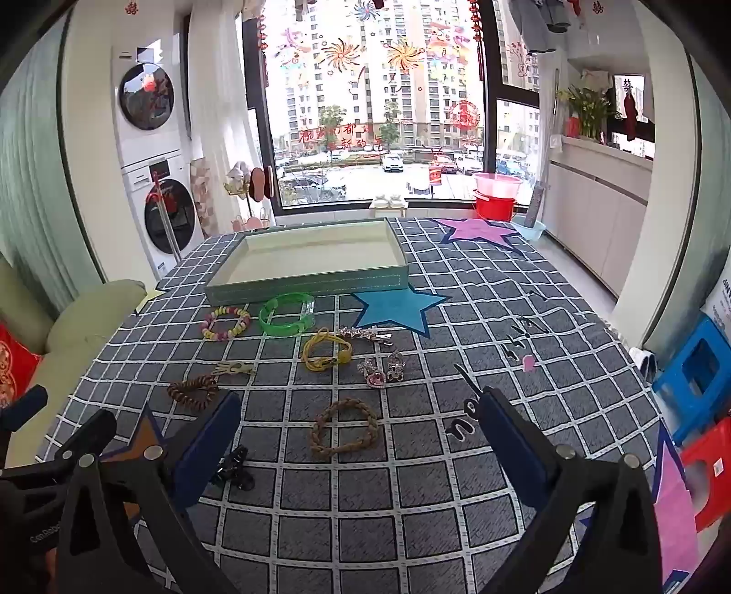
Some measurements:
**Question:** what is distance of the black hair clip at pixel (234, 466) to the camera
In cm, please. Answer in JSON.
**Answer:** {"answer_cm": 18.2}

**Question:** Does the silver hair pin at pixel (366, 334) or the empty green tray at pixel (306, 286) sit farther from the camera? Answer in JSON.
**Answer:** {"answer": "empty green tray"}

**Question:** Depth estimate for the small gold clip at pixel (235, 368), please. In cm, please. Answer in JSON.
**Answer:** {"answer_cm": 27.3}

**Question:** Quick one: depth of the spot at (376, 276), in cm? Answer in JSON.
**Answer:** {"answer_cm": 36.2}

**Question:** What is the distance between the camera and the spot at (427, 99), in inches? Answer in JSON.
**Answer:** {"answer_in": 62.8}

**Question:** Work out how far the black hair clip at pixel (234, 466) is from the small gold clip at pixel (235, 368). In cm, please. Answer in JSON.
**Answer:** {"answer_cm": 11.4}

